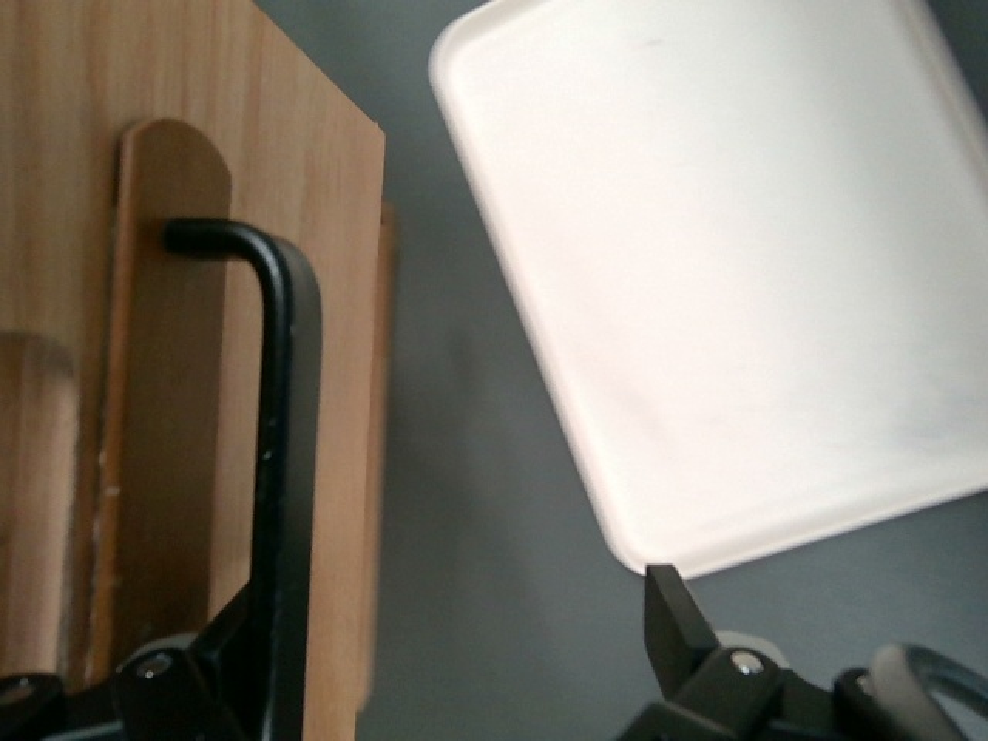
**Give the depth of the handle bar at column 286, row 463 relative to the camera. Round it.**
5 inches

